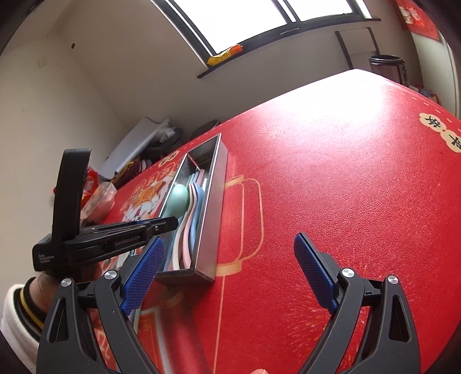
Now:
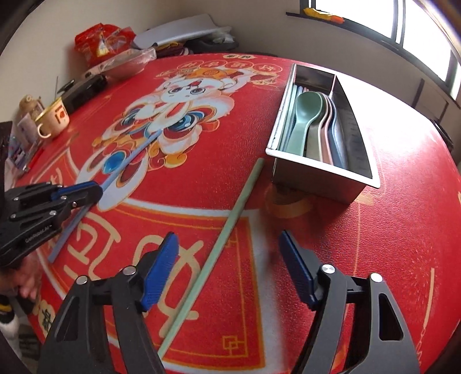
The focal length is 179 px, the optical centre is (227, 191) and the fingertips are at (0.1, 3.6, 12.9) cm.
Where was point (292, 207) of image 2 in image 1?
[173, 299]
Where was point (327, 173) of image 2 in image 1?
[175, 277]
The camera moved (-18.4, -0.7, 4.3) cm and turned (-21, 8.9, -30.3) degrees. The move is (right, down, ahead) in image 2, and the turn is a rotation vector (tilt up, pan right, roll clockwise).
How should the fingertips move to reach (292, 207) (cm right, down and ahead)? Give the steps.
Same point in image 1: (173, 299)
Lens distortion: too large to triangulate
Depth: about 14.3 cm
Right of the camera: about 5.5 cm
Down from the camera: about 1.4 cm
Offset = (right, down, depth) - fingertips = (5.5, 1.4, 14.3) - (0.1, 3.6, 12.9) = (5.4, -2.2, 1.4) cm
Between the fingers? no
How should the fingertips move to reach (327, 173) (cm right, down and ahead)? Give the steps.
Same point in image 1: (175, 277)
Lens distortion: too large to triangulate
Depth: about 12.0 cm
Right of the camera: about 7.6 cm
Down from the camera: about -1.3 cm
Offset = (right, down, depth) - fingertips = (7.6, -1.3, 12.0) - (0.1, 3.6, 12.9) = (7.5, -4.9, -0.9) cm
Between the fingers? no
